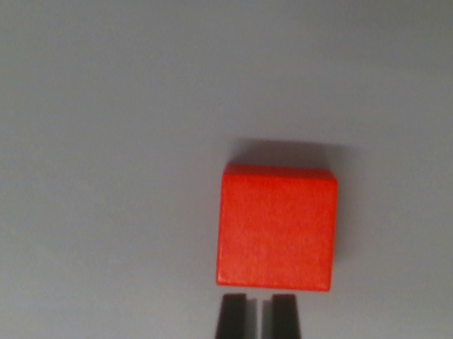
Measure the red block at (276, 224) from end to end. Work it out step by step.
Physical span ≈ 4.5 cm
Opposite edges: (273, 288), (280, 168)
Apparent span = √((280 − 273)² + (288 − 168)²) = 120 px
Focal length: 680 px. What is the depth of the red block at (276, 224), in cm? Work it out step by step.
Depth = focal length × physical span ÷ apparent span = 680 × 4.5 ÷ 120 = 25.5 cm
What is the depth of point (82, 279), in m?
0.280
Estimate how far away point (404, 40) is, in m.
0.273
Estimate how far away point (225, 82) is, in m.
0.275
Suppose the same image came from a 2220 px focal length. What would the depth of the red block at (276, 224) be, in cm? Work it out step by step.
Depth = focal length × physical span ÷ apparent span = 2220 × 4.5 ÷ 120 = 83.2 cm
